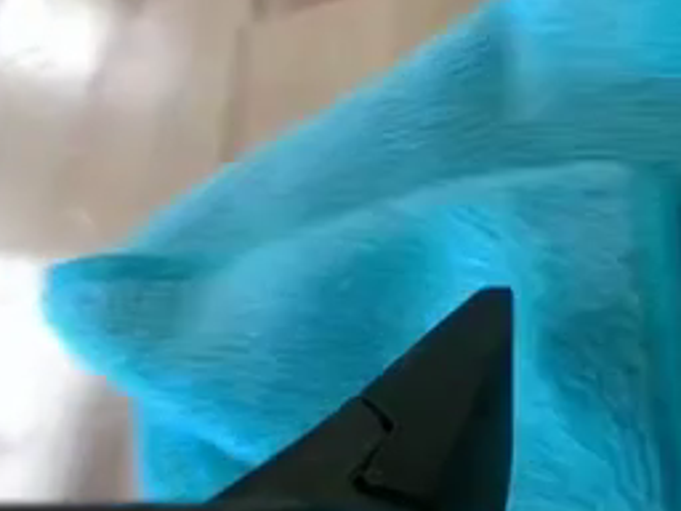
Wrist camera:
Query: How much distance separates the camera from the spot at pixel (x=557, y=291)? Tell me briefly.
Result: Looks like 116 mm.
Query: Please give distance of the spot at pixel (x=333, y=483) from the spot at pixel (x=216, y=243). Tell me briefly.
Result: Close to 102 mm.
Query: Which one is more in the foreground, the spot at pixel (x=216, y=243) or the spot at pixel (x=333, y=483)? Tell me briefly.
Result: The spot at pixel (x=333, y=483), I think.
Query: What is the depth value of the spot at pixel (x=605, y=158)? Tell me briefly.
Result: Depth: 126 mm.
Query: Say whether the spot at pixel (x=187, y=371) is located less than 82 mm from the camera that shot this.
Result: no
Query: Estimate the camera's range to the spot at pixel (x=541, y=9). Tell me briefly.
Result: It's 140 mm away.
